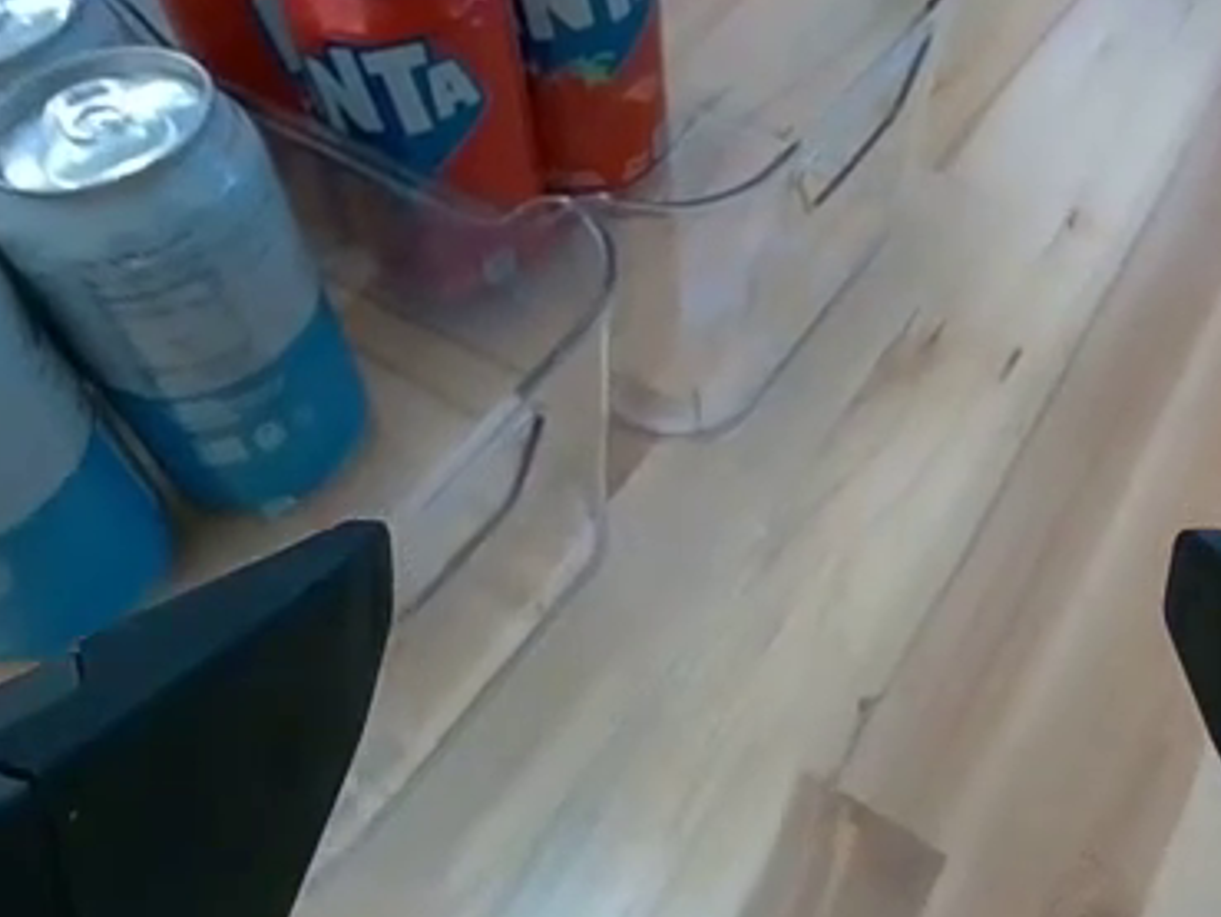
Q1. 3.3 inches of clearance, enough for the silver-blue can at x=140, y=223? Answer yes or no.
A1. Yes.

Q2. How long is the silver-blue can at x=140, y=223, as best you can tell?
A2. 5.2 inches.

